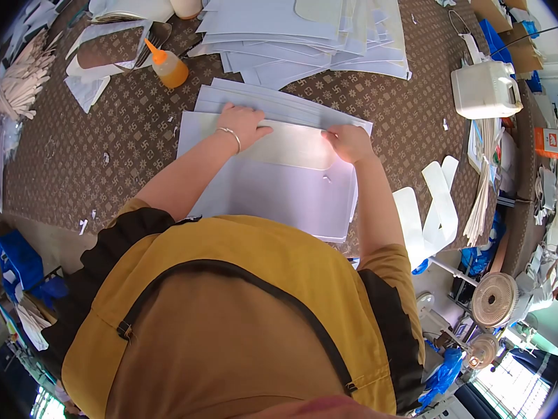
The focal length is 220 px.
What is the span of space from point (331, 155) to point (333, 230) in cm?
18.4

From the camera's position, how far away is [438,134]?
0.54 m

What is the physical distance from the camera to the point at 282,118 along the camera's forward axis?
1.521 ft

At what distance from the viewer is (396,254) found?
1.038 feet

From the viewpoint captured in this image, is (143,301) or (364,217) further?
(364,217)

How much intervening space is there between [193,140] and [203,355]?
0.42 meters

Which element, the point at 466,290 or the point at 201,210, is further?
the point at 466,290

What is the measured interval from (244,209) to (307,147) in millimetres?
203

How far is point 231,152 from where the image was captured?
0.38 m

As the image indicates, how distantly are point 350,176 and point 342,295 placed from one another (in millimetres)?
353

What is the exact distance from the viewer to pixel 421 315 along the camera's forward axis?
5.327 feet

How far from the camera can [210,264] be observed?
193 millimetres

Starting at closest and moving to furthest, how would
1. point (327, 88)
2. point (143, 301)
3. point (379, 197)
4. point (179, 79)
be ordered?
point (143, 301) < point (379, 197) < point (179, 79) < point (327, 88)

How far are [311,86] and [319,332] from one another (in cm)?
50.9

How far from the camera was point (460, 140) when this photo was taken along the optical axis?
56.2 centimetres

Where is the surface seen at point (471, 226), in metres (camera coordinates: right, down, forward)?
(0.834, 0.079, 0.650)

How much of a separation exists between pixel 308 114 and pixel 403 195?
0.36m

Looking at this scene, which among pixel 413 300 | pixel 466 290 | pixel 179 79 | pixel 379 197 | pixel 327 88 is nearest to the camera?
pixel 413 300

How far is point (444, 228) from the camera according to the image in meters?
0.62

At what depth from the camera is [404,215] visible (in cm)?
58.0

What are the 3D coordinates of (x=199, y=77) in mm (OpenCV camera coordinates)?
(-196, -318, 421)

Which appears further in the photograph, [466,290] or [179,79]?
[466,290]

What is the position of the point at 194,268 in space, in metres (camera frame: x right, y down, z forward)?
(-0.080, 0.056, 0.186)
